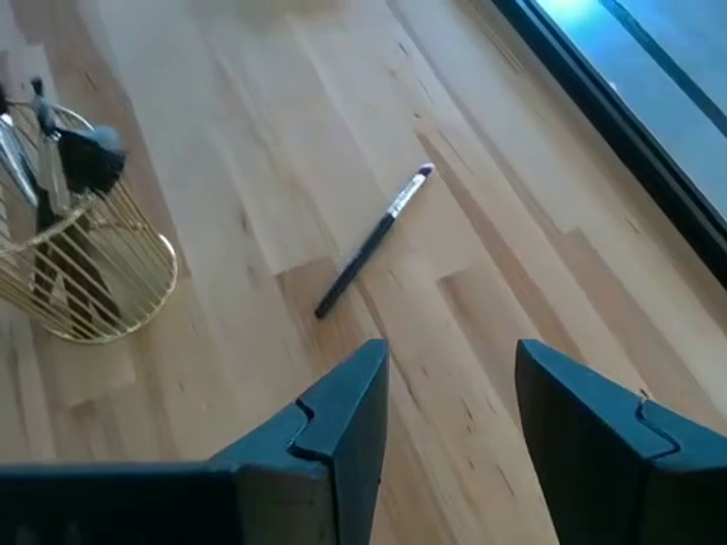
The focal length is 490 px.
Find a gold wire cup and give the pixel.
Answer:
(49, 244)

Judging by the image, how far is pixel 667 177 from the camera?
340 mm

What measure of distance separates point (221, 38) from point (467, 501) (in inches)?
14.88

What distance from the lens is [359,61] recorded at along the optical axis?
398 mm

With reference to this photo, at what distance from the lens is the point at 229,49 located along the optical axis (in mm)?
397

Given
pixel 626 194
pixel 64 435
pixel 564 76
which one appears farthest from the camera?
pixel 564 76

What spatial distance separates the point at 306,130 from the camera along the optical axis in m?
0.36

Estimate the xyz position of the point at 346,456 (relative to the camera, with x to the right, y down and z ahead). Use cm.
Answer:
(-0.2, 2.4, 6.5)

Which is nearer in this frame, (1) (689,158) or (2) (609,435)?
(2) (609,435)

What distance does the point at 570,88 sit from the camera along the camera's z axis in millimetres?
390

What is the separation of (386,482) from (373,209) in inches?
6.73

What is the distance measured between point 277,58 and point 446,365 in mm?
273

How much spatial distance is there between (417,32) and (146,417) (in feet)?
1.16

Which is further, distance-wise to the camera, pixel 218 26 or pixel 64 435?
pixel 218 26

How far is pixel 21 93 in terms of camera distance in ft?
1.21

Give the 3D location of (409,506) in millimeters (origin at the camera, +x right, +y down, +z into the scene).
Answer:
(25, 121, 254)

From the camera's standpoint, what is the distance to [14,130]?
21.8cm

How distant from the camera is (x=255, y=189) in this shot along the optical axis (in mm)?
339
